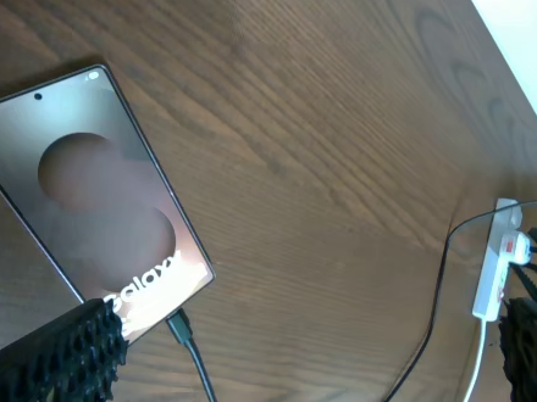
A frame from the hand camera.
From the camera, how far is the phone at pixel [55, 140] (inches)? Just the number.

8

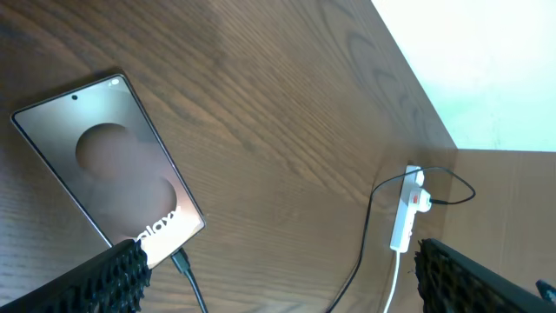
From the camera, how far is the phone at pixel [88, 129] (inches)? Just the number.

8

